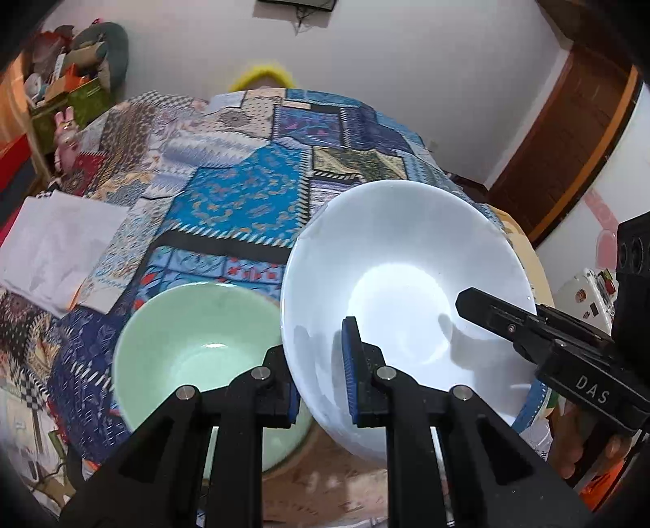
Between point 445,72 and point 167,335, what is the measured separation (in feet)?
6.141

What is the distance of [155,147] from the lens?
1.853 feet

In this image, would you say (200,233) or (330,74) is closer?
(200,233)

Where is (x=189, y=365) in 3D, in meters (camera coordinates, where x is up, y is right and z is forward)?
(-0.082, -0.108, 0.166)

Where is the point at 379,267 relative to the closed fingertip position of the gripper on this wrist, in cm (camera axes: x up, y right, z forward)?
(3.2, 3.2, 1.3)

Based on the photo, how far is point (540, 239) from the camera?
1023 mm

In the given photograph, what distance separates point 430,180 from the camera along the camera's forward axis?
55.8cm

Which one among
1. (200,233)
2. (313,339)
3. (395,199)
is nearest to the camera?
(313,339)

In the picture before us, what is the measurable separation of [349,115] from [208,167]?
1.472 feet

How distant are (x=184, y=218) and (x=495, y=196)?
8.128ft

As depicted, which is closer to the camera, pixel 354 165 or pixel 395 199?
pixel 395 199

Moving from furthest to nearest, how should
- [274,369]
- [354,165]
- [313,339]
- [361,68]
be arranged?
[361,68], [354,165], [313,339], [274,369]

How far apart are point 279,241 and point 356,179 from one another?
0.624ft

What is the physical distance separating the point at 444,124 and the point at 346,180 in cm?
164.2

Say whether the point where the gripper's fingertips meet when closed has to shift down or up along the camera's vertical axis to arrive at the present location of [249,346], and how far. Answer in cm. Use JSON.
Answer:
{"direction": "down", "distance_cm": 3.3}

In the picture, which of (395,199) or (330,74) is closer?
(395,199)

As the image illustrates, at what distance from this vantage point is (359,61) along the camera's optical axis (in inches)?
43.12

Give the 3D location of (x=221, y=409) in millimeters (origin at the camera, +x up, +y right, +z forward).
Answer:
(-45, -32, 63)

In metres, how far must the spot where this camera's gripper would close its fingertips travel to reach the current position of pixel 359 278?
0.033

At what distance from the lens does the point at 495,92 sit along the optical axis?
4.036ft

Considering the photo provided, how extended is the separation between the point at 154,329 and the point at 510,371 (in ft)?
0.788

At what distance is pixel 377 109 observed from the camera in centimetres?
138.0

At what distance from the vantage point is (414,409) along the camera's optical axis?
0.058m

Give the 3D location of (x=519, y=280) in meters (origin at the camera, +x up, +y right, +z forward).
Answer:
(-0.011, 0.115, 0.115)

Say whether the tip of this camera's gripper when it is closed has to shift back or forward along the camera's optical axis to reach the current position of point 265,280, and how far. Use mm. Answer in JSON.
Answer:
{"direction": "forward", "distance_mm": 130}

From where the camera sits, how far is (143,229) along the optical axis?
31.0 centimetres

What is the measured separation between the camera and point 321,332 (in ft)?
0.370
